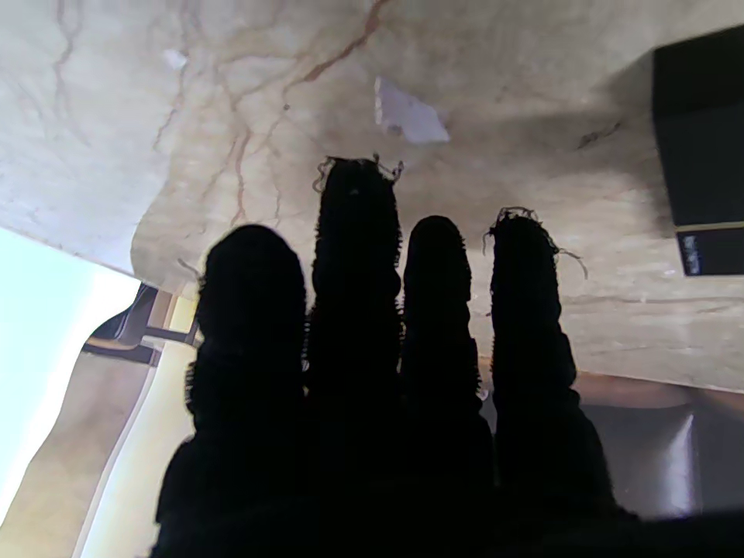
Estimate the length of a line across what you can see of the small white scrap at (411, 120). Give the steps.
Physical span ~ 2.6 cm
Edges: (374, 97), (446, 142)
Span in the image = sqrt((446 - 374)**2 + (142 - 97)**2) = 85 px
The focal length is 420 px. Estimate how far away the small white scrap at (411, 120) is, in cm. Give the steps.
Distance = focal length * physical span / span in the image = 420 * 2.6 / 85 = 12.8 cm
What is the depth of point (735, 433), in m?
0.40
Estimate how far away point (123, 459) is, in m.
0.56
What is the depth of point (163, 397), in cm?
59.4
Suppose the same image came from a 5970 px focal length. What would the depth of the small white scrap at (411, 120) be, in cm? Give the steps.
Distance = focal length * physical span / span in the image = 5970 * 2.6 / 85 = 182.6 cm
